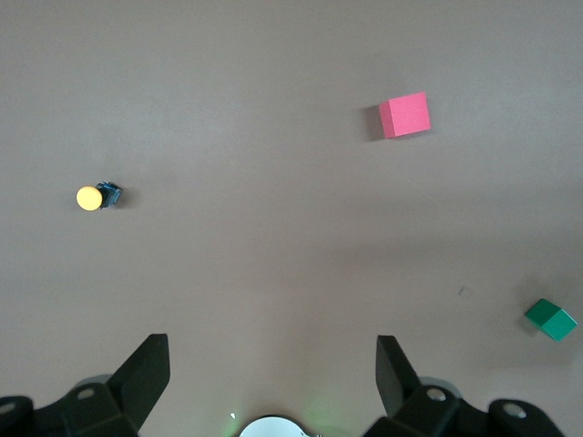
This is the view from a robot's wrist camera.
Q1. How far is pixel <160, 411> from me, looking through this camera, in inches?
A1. 28.2

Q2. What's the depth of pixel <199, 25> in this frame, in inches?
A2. 23.1

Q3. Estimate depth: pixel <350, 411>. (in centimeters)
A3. 72.7

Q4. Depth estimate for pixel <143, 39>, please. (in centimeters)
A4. 58.9

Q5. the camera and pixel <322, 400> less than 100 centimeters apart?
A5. Yes.

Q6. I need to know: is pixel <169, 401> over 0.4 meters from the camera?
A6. Yes.

